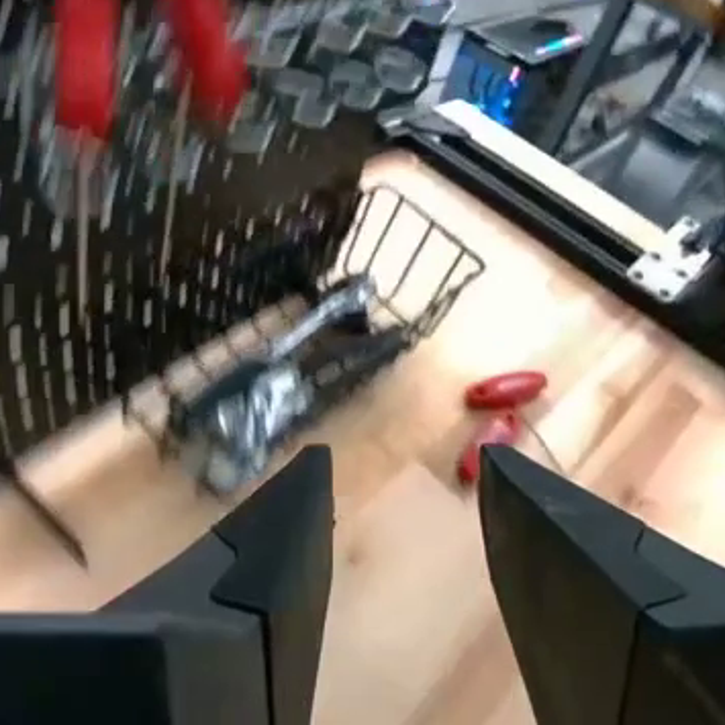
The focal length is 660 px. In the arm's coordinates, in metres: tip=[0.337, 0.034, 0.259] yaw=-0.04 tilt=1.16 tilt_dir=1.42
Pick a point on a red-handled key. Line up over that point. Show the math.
Red-handled key: at (509, 389)
Spot straight below the gripper: below the image
Offset right in the image ≈ 0.174 m
Offset up in the image ≈ 0.282 m
Image right, in the arm's axes = (cos(yaw), sin(yaw)) = (cos(-0.04), sin(-0.04)) = (0.999, -0.040)
Image up, in the arm's axes = (-sin(yaw), cos(yaw)) = (0.040, 0.999)
Move = offset right * image right + offset up * image up = 0.174 * (0.999, -0.040) + 0.282 * (0.040, 0.999) = (0.185, 0.275) m
New position = tip + move = (0.337, 0.034) + (0.185, 0.275) = (0.522, 0.309) m
Distance to move = sqrt(0.185^2 + 0.275^2) = 0.331 m
Already lined up (within 0.02 m)? 0.331 >= 0.02, so no
